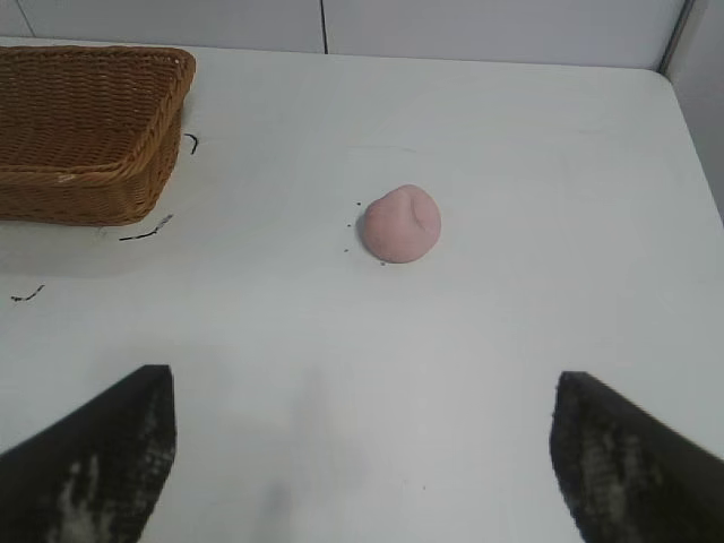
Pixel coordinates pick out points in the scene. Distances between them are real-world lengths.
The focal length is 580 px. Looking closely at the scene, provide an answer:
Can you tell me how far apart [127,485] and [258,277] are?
37.2cm

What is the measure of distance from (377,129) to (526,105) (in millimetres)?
167

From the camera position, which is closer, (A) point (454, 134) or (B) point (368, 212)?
(B) point (368, 212)

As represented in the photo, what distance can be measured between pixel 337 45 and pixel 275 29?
0.249 feet

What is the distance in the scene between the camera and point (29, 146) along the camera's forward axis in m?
0.592

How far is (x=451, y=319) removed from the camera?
17.16 inches

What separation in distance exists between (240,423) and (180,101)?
30.2 cm

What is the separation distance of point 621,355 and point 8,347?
0.440 metres

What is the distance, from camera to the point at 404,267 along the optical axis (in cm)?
47.3

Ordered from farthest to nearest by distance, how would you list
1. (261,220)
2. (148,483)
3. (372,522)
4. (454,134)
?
1. (454,134)
2. (261,220)
3. (372,522)
4. (148,483)

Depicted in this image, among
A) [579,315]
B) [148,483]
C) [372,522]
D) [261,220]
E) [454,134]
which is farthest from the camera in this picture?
[454,134]

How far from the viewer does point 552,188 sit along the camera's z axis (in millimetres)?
537

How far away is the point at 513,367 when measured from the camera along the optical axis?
408 mm

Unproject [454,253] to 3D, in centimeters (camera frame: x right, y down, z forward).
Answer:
(7.4, -0.4, 48.2)

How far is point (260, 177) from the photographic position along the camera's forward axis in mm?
554

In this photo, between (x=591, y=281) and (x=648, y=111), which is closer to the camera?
(x=591, y=281)

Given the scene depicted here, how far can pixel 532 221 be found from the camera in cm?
50.8

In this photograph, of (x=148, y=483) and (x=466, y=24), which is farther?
(x=466, y=24)

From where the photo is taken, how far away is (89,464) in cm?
8.6

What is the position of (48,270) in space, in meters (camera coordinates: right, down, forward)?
(-0.258, 0.010, 0.476)

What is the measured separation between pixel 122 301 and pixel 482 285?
0.281 metres

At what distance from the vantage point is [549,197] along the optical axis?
52.8 centimetres

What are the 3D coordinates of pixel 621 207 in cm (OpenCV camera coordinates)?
(22.7, -4.6, 51.7)
